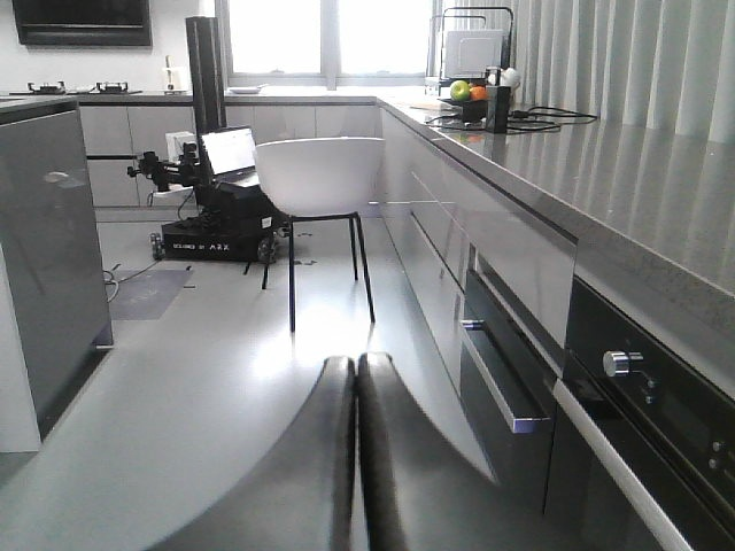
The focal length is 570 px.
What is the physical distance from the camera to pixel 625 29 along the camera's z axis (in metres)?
1.911

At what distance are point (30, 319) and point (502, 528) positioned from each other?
1.837 meters

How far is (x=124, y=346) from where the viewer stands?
2.265 metres

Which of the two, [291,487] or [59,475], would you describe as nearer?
[291,487]

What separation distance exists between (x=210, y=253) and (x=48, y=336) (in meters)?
1.526

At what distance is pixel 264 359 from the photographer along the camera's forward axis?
84.72 inches

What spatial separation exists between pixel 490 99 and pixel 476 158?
47.2 cm

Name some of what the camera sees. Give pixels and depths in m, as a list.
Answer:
- fruit bowl (469,92): 2.187 m

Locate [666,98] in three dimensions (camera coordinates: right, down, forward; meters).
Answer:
(0.914, -0.445, 1.671)

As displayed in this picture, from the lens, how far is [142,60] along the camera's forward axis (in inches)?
177.34

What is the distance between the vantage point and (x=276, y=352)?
2.203 meters

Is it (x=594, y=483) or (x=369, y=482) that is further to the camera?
(x=594, y=483)

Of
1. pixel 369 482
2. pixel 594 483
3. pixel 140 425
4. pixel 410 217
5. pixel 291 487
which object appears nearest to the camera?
pixel 291 487

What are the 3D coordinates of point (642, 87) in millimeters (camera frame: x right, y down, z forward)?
(920, -519, 1823)

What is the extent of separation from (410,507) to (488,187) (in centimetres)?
125.4

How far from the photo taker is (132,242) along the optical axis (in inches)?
140.91

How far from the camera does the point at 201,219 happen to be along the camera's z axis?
10.931ft

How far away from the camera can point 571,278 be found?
2.819ft
